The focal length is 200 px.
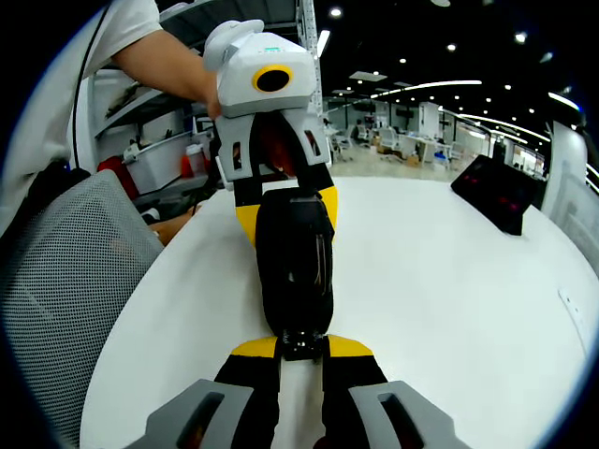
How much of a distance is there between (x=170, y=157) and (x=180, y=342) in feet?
3.915

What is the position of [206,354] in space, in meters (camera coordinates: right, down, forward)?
(-0.073, 0.088, 0.119)

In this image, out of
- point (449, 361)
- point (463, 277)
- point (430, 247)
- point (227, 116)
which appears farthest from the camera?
point (430, 247)

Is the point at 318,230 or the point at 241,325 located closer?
the point at 318,230

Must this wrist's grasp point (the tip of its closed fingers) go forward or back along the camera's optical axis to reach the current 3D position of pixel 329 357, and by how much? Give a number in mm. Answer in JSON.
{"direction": "back", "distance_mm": 47}

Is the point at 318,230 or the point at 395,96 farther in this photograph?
the point at 395,96

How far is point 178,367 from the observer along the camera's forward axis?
0.346 ft

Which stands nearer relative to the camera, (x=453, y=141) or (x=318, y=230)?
(x=318, y=230)

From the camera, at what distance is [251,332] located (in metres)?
0.138

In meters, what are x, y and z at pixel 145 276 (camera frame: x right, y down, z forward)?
(-0.205, 0.050, 0.196)

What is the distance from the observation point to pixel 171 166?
951 mm

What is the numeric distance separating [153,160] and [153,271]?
0.985 metres

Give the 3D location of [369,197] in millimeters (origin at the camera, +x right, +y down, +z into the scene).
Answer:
(124, -75, 350)

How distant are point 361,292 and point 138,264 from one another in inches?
11.16

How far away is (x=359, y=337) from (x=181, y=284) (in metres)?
0.185

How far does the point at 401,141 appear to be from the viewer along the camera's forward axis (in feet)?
11.596

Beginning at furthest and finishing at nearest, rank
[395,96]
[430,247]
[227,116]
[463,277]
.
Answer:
[395,96], [430,247], [463,277], [227,116]

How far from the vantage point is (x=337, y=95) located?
4589 millimetres

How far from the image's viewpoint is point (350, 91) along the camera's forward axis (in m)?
4.450

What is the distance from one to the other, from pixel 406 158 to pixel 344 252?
4211 millimetres

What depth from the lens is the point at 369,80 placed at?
4.037m

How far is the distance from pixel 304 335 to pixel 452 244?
22.3 centimetres

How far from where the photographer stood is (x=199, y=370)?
106 mm

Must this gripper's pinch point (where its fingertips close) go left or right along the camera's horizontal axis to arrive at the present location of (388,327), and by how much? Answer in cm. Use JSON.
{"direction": "right", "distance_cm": 6.3}

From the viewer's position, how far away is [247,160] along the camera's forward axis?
143 mm

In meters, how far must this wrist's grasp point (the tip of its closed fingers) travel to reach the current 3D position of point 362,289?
0.068

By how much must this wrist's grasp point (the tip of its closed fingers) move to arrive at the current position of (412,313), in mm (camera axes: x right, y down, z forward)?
(87, 1, 13)
